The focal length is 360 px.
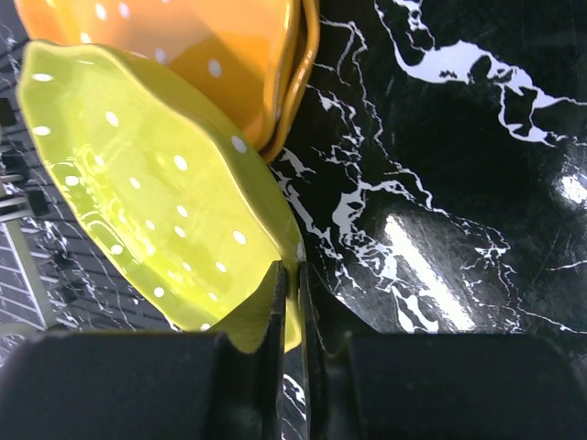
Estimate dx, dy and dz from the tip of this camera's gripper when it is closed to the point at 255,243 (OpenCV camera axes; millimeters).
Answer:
(-17, -11, 14)

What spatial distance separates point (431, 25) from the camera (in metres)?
0.140

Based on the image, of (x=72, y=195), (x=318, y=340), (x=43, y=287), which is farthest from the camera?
(x=43, y=287)

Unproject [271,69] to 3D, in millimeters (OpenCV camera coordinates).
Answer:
(-11, -68, 158)

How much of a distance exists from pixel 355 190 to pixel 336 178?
0.012 m

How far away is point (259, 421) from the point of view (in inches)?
2.65

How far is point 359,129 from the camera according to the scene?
17.0 centimetres

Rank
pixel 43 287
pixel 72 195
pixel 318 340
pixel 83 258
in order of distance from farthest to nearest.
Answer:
pixel 83 258
pixel 43 287
pixel 72 195
pixel 318 340

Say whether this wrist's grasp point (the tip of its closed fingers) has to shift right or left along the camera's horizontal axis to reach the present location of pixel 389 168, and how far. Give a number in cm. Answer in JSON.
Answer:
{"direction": "right", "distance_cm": 4.5}

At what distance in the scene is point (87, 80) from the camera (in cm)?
16.5

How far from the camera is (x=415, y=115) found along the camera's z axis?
155 millimetres

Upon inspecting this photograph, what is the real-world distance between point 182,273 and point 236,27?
0.454 feet

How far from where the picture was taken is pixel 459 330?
178 millimetres

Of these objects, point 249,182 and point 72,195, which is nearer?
point 249,182

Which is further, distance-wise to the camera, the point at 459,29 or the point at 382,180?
the point at 382,180

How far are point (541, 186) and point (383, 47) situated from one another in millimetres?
85

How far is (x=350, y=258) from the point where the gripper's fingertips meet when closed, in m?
0.057

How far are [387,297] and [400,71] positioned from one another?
0.112 meters

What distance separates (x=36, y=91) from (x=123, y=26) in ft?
0.212

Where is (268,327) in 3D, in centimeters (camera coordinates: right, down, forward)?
(-0.7, 2.4, 8.3)

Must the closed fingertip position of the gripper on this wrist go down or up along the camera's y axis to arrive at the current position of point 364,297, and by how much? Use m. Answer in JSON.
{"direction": "down", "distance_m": 0.022}

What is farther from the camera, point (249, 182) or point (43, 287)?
point (43, 287)

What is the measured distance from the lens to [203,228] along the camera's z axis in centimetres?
18.6

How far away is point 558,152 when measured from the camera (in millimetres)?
132

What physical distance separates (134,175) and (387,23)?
0.149 m

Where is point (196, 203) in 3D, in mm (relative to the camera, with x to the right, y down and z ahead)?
(-50, -10, 179)

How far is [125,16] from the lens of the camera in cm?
19.8
